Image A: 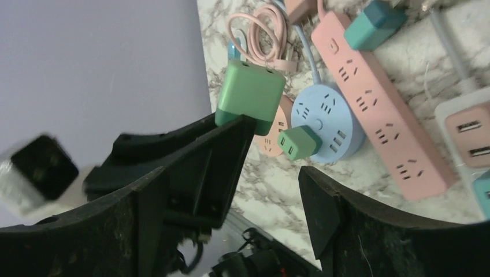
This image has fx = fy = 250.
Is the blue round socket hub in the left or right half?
right

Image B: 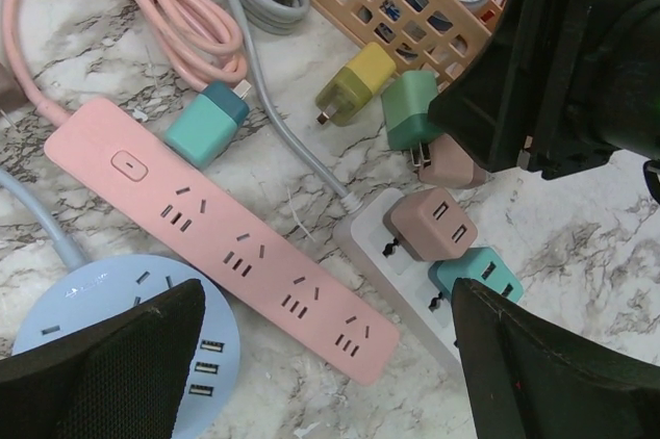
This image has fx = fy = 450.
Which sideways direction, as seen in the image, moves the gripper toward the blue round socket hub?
left

